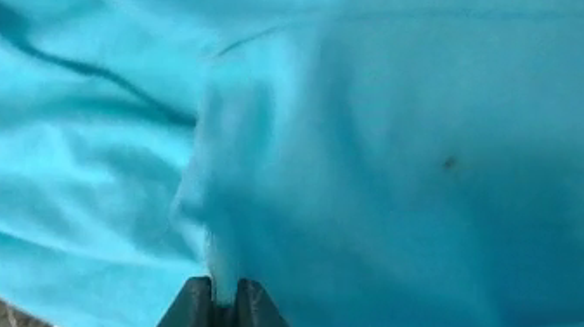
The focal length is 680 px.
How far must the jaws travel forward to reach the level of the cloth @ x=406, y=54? 0.051 meters
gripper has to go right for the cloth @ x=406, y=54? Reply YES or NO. YES
